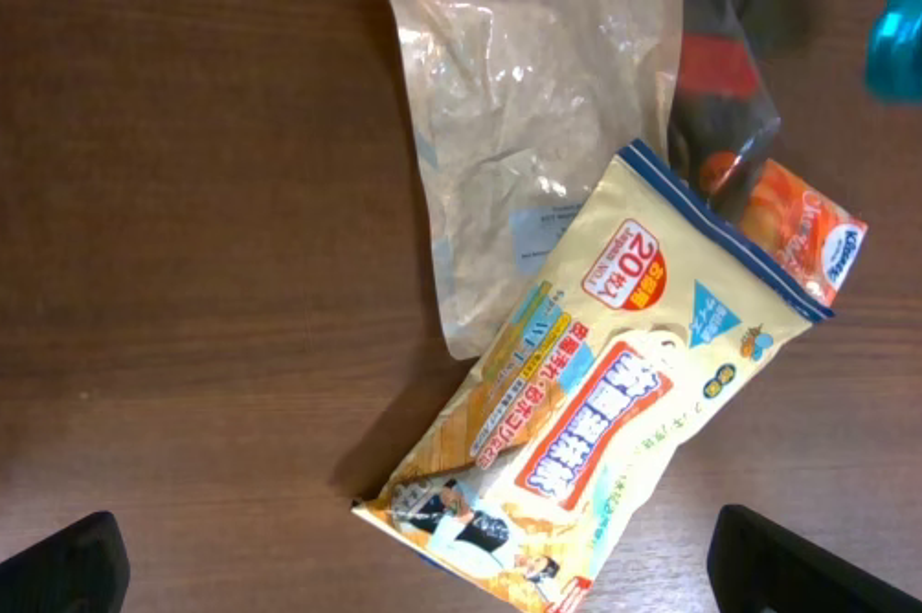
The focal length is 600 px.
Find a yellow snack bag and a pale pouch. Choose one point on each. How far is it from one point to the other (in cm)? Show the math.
Yellow snack bag: at (663, 309), depth ≈ 27.4 cm
Pale pouch: at (540, 76), depth ≈ 28.6 cm
Gap across the image ≈ 12.5 cm
Depth gap = 28.6 − 27.4 = 1.2 cm
Distance = √(gap across the image² + depth gap²) = √(12.5² + 1.2²) = 12.6 cm
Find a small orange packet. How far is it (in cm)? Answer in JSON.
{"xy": [794, 222], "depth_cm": 31.0}
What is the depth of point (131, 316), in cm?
28.7
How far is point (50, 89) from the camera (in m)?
0.27
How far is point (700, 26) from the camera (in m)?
0.29
